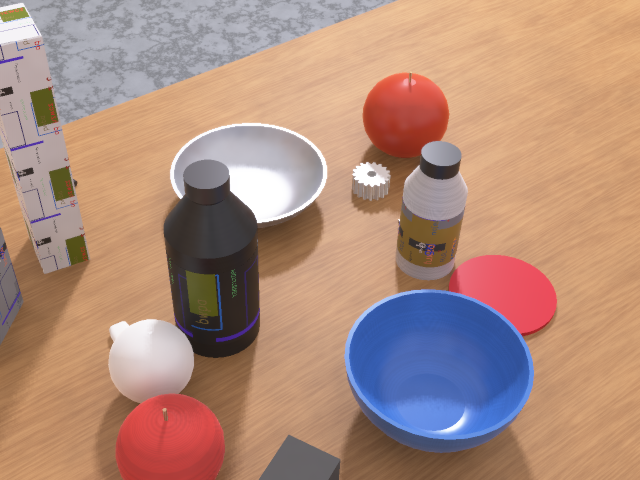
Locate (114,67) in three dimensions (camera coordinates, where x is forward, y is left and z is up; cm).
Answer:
(209.7, 49.2, 41.3)

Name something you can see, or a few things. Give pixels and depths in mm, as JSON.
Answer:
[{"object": "bowl", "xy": [260, 168], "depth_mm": 802}, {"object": "bottle", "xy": [213, 263], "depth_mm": 580}]

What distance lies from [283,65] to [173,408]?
19.33 inches

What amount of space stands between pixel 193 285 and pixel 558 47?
57.3 centimetres

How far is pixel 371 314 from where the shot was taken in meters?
0.619

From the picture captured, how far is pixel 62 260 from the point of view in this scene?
2.309ft

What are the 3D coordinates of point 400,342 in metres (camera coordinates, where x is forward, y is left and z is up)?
(0.642, -0.059, -0.075)

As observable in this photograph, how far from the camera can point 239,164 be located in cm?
80.3

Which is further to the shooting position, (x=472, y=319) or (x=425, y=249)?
(x=425, y=249)

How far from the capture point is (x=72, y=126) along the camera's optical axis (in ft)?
2.777

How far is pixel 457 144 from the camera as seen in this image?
0.844 m

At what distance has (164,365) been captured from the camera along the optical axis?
1.911 feet

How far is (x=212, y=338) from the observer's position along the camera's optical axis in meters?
0.633

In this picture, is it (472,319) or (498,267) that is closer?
(472,319)

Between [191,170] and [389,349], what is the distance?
0.642 feet

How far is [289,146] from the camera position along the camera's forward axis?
80.1 centimetres

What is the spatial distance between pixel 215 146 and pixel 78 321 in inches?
8.49

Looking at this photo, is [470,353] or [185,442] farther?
[470,353]
